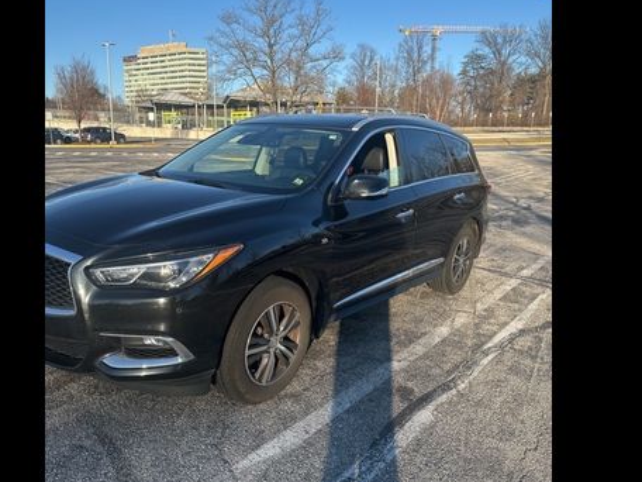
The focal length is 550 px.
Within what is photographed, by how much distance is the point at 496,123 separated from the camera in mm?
77422

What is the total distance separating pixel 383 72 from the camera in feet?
203

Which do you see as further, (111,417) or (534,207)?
(534,207)

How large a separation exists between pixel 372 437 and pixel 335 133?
2.32m

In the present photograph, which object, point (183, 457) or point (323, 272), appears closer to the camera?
point (183, 457)

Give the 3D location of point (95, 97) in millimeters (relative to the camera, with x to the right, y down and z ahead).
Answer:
(-22589, -14295, 54721)

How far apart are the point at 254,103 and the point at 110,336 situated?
191 ft

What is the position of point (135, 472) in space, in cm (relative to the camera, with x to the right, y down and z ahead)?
(-90, 113, 263)

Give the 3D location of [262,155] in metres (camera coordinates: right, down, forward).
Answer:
(-0.46, -0.67, 4.38)

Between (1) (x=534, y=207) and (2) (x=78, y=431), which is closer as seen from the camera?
(2) (x=78, y=431)

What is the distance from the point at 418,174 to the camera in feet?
15.9

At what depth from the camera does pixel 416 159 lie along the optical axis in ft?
16.0

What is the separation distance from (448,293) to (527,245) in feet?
10.6

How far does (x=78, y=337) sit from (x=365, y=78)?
60.8 meters

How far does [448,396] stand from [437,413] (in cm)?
25

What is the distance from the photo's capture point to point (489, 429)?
3.24 meters

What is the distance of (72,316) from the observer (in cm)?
276

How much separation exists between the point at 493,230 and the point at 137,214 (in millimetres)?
7477

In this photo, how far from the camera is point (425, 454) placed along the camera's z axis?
2925 millimetres

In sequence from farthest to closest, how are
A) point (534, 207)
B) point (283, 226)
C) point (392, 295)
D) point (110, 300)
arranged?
point (534, 207)
point (392, 295)
point (283, 226)
point (110, 300)

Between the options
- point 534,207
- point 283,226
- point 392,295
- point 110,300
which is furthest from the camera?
point 534,207

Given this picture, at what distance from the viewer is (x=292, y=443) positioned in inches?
116

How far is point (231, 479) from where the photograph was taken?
2.63 meters
